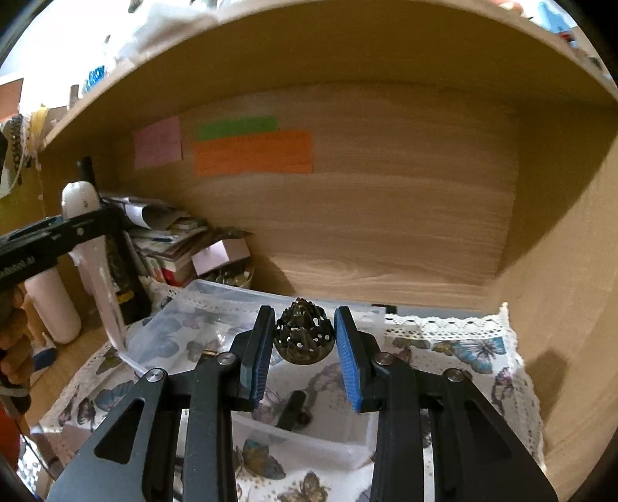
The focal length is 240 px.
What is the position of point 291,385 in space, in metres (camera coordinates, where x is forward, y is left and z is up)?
(0.242, 0.013, -0.147)

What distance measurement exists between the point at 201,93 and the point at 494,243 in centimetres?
47.6

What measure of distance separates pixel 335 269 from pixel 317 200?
0.380 feet

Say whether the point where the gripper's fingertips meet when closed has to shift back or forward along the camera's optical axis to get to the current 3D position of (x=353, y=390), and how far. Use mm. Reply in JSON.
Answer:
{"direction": "back", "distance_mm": 59}

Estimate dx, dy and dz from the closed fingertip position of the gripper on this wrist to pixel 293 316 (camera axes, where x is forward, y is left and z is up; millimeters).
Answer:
(-19, 6, 8)

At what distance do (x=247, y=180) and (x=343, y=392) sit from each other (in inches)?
12.82

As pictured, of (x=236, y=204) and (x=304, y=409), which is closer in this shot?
(x=304, y=409)

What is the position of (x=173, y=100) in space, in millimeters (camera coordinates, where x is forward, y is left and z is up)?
(234, 175, 209)

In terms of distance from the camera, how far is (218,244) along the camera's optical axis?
13.48 inches

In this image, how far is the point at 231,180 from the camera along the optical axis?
0.362 m

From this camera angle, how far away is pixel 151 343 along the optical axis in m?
0.283

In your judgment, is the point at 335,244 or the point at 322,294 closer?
the point at 335,244

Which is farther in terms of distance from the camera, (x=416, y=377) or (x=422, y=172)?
(x=422, y=172)

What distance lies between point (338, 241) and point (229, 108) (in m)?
0.272

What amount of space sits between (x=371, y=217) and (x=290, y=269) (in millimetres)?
164

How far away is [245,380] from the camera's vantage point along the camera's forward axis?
2.69 inches

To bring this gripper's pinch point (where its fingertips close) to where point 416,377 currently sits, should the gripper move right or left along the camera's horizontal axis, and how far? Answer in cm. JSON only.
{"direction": "right", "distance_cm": 3.7}

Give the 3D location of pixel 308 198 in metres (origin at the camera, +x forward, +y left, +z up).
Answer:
(0.345, -0.007, 0.085)

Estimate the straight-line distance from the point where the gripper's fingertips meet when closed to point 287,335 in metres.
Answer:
0.025

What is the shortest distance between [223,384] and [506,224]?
40.1 cm

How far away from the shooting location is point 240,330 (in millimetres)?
325

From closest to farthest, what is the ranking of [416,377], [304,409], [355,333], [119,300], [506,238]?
[416,377] < [355,333] < [304,409] < [506,238] < [119,300]

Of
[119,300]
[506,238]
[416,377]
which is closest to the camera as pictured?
[416,377]

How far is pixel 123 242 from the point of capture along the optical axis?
30.1 cm

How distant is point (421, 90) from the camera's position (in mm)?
223

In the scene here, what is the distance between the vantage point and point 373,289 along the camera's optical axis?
38.3cm

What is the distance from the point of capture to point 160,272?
34.2 cm
